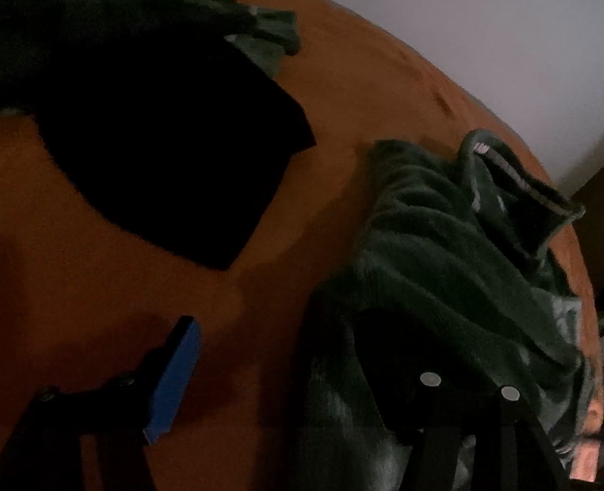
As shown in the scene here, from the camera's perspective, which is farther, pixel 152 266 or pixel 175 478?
pixel 152 266

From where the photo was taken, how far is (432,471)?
4.6cm

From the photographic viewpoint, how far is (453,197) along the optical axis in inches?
8.63

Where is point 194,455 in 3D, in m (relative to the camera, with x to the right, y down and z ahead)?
(-0.047, 0.097, 0.103)

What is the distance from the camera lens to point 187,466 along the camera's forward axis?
9.9 cm

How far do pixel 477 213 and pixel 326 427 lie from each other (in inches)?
10.10

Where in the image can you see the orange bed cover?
[41, 230]

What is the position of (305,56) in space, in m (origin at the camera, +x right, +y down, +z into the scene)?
(0.008, -0.246, 0.329)

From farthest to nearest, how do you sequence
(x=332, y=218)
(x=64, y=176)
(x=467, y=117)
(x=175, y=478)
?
(x=467, y=117) → (x=332, y=218) → (x=64, y=176) → (x=175, y=478)

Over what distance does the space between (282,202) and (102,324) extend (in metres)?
0.135

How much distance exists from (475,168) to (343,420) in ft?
1.045

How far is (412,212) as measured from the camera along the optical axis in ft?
0.613

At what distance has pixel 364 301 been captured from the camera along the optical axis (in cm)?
14.8

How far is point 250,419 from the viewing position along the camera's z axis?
123 mm

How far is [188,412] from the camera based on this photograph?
0.372 feet

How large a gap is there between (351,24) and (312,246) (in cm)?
57.9

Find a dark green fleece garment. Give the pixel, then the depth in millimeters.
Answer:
(460, 254), 181 millimeters

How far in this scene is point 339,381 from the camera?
5.09 inches

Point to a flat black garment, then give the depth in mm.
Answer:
(185, 168), 163 mm

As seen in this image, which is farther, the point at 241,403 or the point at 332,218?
the point at 332,218

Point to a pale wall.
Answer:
(471, 15)
